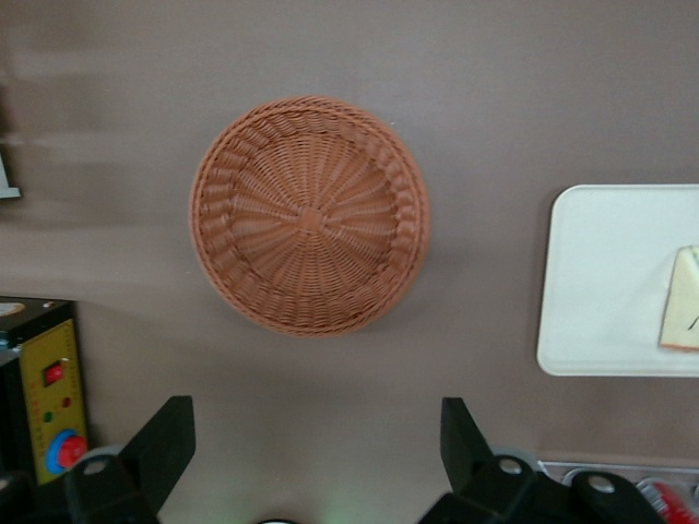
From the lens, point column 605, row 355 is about 59.7 centimetres away.
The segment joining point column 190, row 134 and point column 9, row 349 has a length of 33.8 centimetres.
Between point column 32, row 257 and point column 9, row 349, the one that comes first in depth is point column 9, row 349.
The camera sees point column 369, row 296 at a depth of 55.3 centimetres.
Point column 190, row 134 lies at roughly 54.9 centimetres from the camera.
